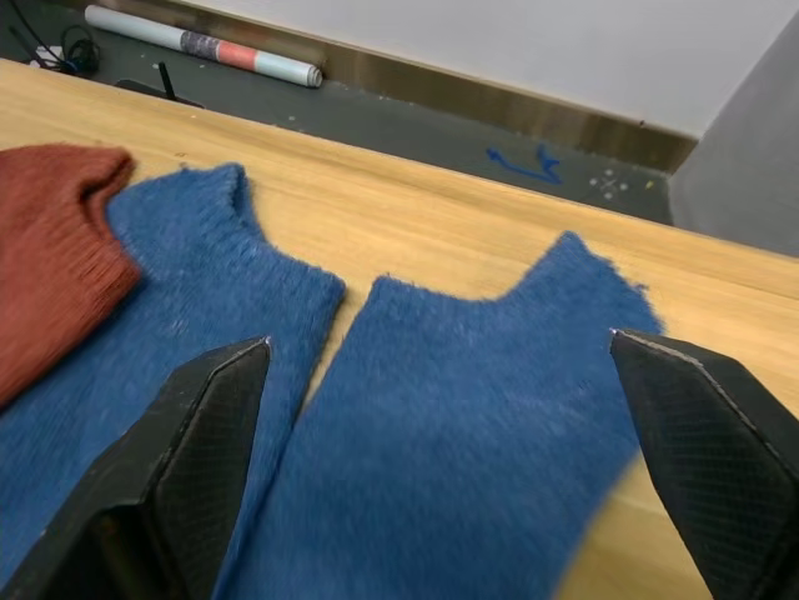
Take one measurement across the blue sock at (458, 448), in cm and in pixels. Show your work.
Real size ≈ 8.4 cm
Edge pixels: (326, 375), (588, 521)
Size in the image = √((588 - 326)² + (521 - 375)²) = 300 px
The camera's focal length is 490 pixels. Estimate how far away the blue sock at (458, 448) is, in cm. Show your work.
Distance from the camera = focal length · real size / size in the image = 490 · 8.4 / 300 = 13.7 cm
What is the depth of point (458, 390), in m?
0.145
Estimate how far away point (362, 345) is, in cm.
15.6
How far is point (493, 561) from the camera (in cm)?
12.3
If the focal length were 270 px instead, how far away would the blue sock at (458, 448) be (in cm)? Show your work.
Distance from the camera = focal length · real size / size in the image = 270 · 8.4 / 300 = 7.6 cm
